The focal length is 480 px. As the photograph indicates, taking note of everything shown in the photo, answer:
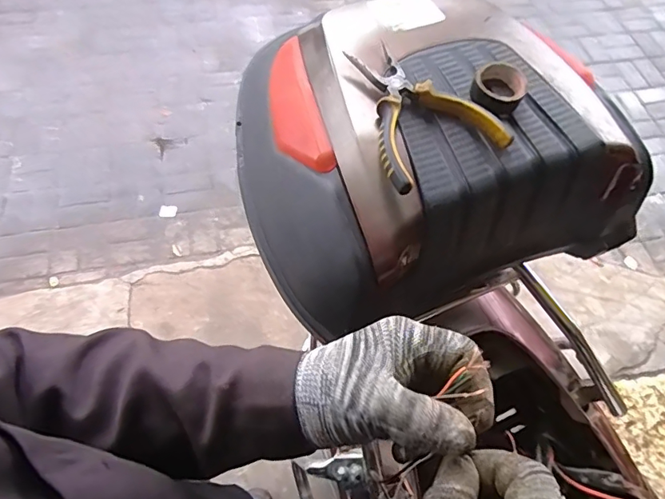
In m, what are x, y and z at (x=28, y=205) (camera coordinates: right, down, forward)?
(-1.229, -0.176, 1.925)

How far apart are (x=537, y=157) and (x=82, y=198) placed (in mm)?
1950

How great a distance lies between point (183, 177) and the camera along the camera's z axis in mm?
2045

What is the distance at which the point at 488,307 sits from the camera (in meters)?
0.708

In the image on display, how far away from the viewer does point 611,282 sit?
177.4cm

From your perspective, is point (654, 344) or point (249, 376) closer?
point (249, 376)

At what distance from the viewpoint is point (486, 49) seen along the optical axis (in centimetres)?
45.6

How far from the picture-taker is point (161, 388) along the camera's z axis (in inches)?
11.32

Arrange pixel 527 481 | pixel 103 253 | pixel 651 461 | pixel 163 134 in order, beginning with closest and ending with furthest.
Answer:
pixel 527 481
pixel 651 461
pixel 103 253
pixel 163 134

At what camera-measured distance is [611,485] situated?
0.647m

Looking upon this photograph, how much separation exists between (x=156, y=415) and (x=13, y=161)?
86.07 inches

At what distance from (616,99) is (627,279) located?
111.9 cm

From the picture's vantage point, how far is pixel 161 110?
2.201 metres

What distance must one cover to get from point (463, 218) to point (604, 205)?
0.522 ft

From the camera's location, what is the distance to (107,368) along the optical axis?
0.993 feet

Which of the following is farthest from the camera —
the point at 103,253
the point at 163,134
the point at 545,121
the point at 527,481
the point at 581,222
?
the point at 163,134

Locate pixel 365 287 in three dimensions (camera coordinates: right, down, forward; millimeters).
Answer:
(27, 31, 397)

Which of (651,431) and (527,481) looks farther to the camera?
(651,431)

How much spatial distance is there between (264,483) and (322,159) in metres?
1.151

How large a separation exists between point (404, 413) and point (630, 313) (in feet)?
5.580

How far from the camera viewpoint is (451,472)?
261 mm

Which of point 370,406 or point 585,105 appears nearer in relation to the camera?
point 370,406

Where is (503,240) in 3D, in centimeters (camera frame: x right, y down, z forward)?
(16.3, -0.9, 46.0)
